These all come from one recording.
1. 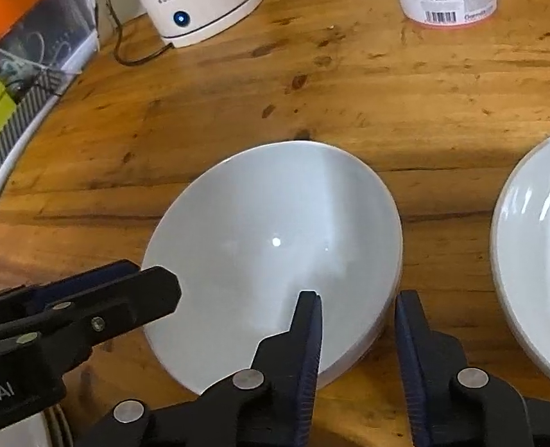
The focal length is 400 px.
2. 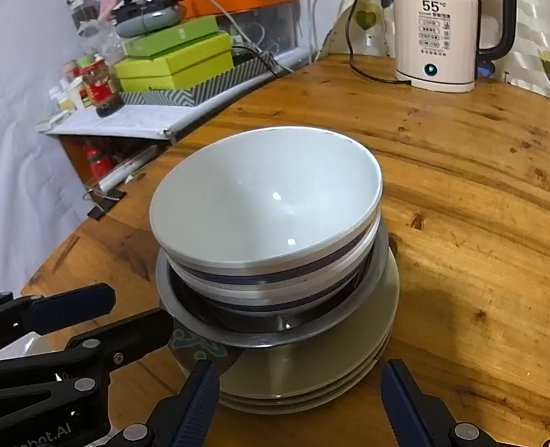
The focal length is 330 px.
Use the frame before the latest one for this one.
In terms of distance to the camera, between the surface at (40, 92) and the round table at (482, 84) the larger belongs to the surface at (40, 92).
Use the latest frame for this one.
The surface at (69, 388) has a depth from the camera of 7.7 cm.
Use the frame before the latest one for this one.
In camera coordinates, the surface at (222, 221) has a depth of 18.6 cm.
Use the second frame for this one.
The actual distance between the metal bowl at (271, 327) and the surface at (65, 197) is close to 117.6 cm.
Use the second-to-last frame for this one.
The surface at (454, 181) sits 19.8 cm from the camera.
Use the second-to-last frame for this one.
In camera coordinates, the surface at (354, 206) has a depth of 15.2 cm.
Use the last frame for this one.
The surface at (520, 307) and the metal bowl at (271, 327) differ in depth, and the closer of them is the metal bowl at (271, 327).
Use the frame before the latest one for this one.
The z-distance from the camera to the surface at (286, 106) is 28.8 cm.
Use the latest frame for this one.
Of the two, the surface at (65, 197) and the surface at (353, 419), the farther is the surface at (65, 197).
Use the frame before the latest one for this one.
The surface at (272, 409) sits 7.6 cm from the camera.
